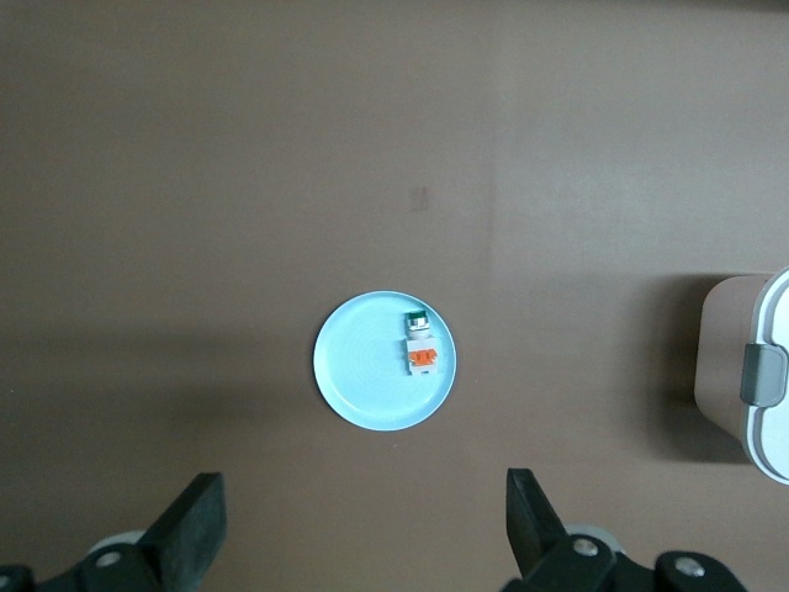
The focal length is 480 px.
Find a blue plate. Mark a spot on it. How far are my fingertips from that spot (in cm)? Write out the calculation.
Where the fingertips would meet: pixel (368, 482), depth ≈ 16.4 cm
Blue plate: pixel (367, 385), depth ≈ 64.0 cm
Forward = object depth − fingertip depth = 64.0 − 16.4 = 47.6 cm
Right of the fingertips ≈ -3.0 cm
Down from the fingertips ≈ 5.0 cm
Straight-line distance = √(forward² + right² + down²) = √(47.6² + (-3.0)² + 5.0²) = 48.0 cm
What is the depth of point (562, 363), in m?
0.64
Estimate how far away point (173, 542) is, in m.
0.12
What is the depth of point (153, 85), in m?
0.61
